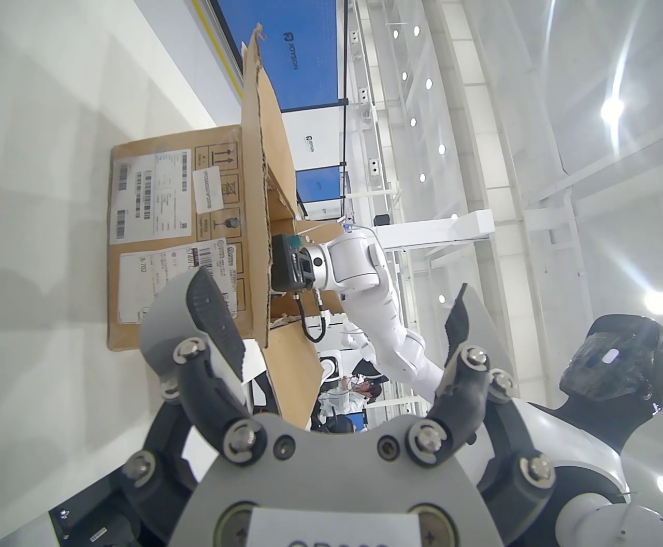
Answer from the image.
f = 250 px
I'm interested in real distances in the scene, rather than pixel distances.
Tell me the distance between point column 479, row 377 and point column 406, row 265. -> 714.1 cm
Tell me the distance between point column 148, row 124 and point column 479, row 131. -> 562.7 cm
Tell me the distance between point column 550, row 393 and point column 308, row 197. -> 584.7 cm
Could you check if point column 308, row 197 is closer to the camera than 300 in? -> yes
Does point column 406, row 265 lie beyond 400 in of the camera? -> no
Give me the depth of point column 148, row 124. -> 33.2 cm
